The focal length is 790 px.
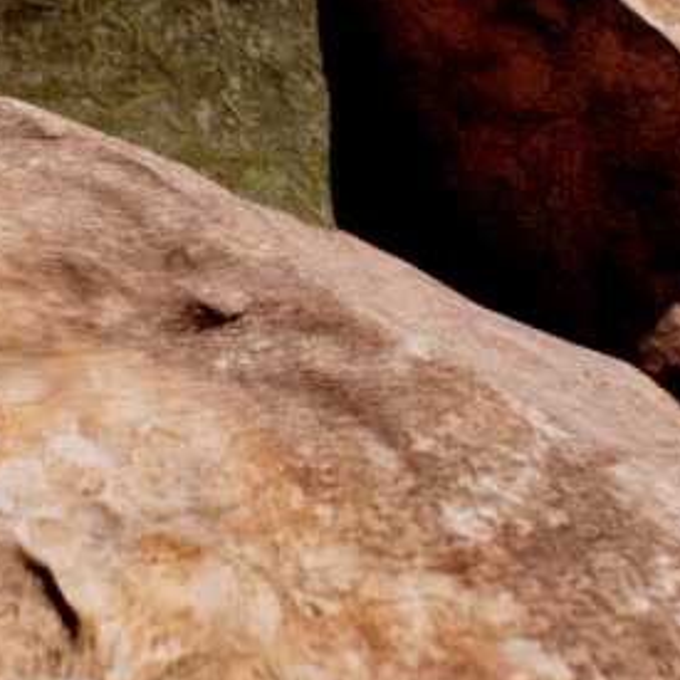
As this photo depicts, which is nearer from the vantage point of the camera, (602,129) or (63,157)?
(63,157)

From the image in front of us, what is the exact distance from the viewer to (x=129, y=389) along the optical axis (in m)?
14.5

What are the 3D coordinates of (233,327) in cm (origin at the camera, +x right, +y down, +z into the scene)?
(-216, -34, 1580)

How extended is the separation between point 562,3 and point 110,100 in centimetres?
1462

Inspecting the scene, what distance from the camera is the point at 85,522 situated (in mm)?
12577

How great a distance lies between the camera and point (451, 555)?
13.1 meters

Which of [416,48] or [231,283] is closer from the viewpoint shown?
[231,283]

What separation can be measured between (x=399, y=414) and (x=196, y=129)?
40.3ft

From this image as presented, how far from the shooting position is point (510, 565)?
13108 mm

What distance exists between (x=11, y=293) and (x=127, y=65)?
34.3 ft

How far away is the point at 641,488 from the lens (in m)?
14.9

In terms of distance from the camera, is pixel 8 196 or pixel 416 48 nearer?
pixel 8 196

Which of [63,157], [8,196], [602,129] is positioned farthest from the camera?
[602,129]

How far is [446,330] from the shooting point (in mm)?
20215

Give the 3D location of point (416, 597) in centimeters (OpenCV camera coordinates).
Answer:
(103, 357, 1258)

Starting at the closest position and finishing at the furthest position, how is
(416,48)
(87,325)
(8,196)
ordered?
(87,325)
(8,196)
(416,48)

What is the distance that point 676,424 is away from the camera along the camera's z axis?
840 inches

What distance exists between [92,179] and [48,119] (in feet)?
8.61

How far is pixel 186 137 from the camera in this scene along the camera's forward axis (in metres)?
22.4

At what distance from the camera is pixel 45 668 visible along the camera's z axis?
1124cm

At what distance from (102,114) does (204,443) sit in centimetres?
1195

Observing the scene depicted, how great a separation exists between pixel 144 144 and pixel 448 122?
10.9 m

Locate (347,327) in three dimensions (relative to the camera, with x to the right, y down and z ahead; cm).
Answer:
(9, -36, 1596)
